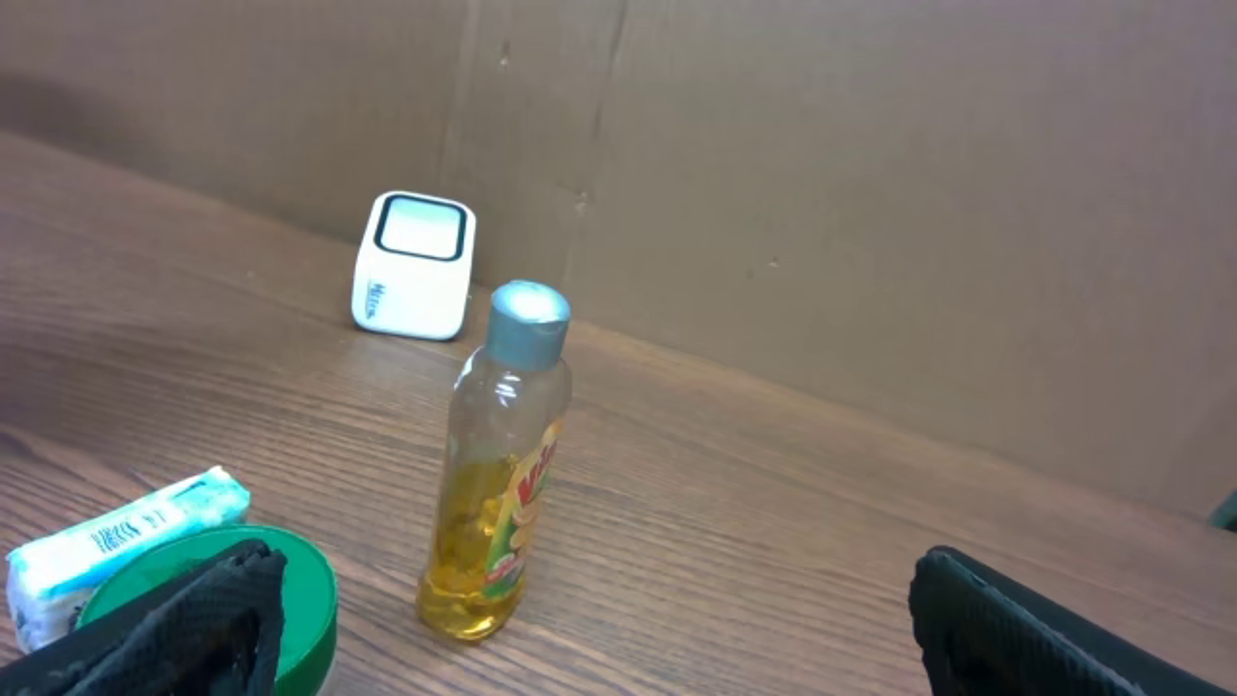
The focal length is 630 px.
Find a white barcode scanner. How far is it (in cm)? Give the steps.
Pixel: (414, 260)
Endpoints: (358, 257), (469, 273)
Apparent size = √((469 − 358)² + (273 − 257)²) = 112 px
Real size ≈ 8.7 cm
Depth = focal length × real size / apparent size = 630 × 8.7 / 112 = 48.9 cm
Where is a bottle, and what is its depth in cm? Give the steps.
Pixel: (513, 385)
Endpoints: (448, 448), (545, 472)
Apparent size = √((545 − 448)² + (472 − 448)²) = 100 px
Real size ≈ 4.0 cm
Depth = focal length × real size / apparent size = 630 × 4.0 / 100 = 25.2 cm
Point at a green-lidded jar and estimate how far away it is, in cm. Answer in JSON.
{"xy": [312, 592], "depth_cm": 19.3}
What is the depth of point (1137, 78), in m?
0.48
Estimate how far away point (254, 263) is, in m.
0.57
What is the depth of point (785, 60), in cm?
52.8
